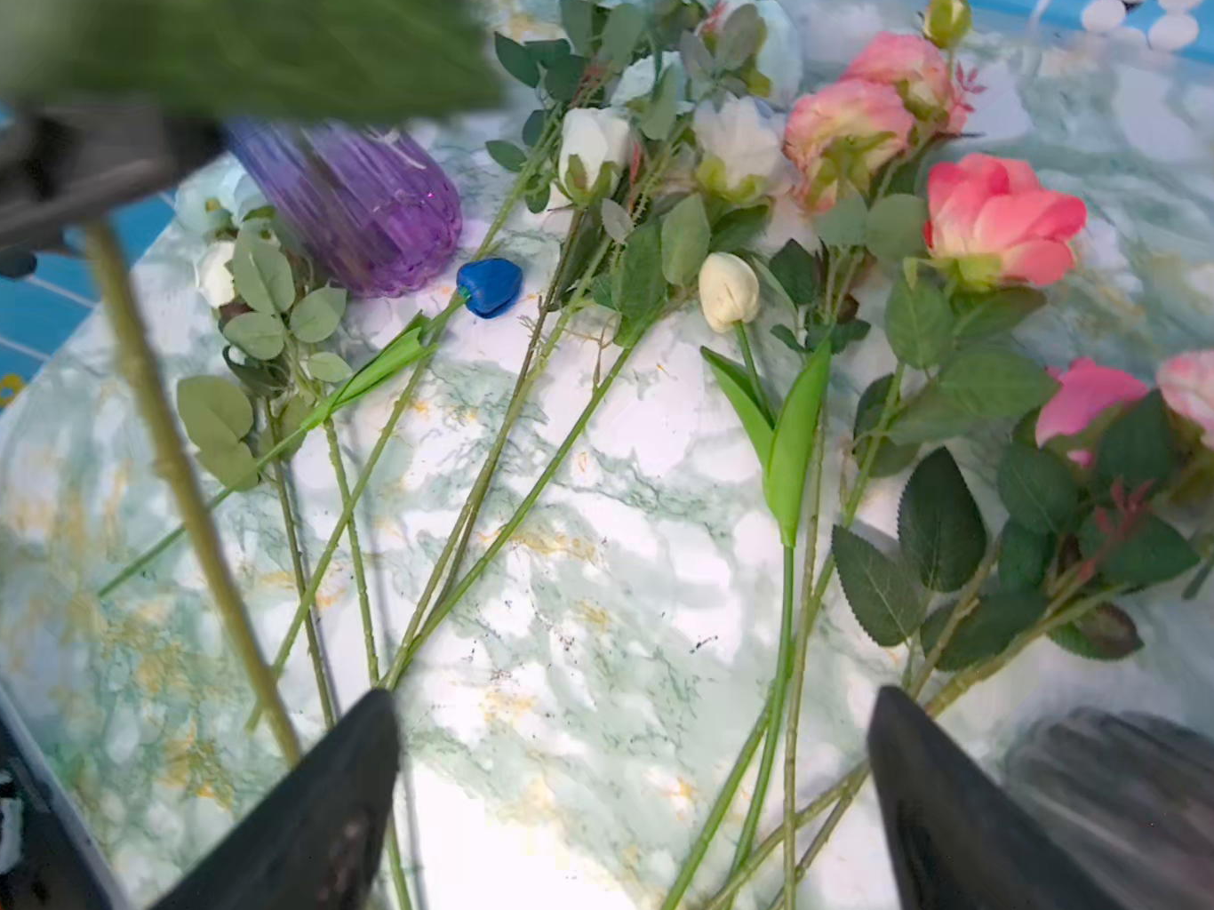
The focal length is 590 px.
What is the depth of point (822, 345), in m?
0.32
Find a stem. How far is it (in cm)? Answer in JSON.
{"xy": [782, 666], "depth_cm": 29.3}
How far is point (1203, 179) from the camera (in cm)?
35.3
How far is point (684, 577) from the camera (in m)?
0.32
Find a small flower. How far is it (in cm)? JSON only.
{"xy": [1002, 225], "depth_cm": 30.4}
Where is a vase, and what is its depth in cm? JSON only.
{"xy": [367, 203], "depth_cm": 37.1}
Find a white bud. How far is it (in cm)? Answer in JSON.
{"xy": [729, 291], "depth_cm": 34.8}
